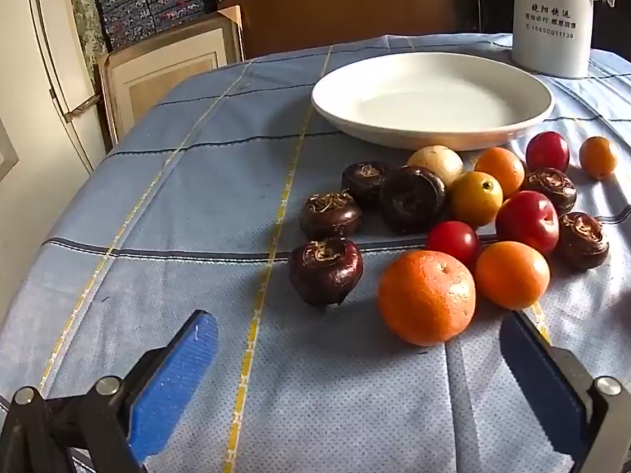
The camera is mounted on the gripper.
Q: Turn the photo upside down with a half-turn. Is the dark chestnut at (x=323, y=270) then to the left or right of the tangerine at (x=426, y=293)?
A: right
Q: Tapping the dark chestnut on its left side as the camera sees it: will that move the dark chestnut away from the tangerine at (x=426, y=293)?
A: no
Q: In a 1x2 grid whose cells are indexed by increasing x, which cell contains the white plate at (x=411, y=101), column 1 or column 0?
A: column 1
